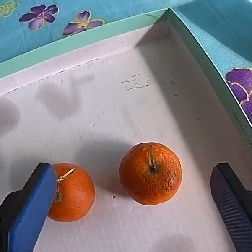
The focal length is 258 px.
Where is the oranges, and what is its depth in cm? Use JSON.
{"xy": [151, 178], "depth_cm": 13.0}
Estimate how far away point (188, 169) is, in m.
0.16
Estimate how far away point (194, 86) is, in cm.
18.7
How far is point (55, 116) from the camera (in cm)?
19.0
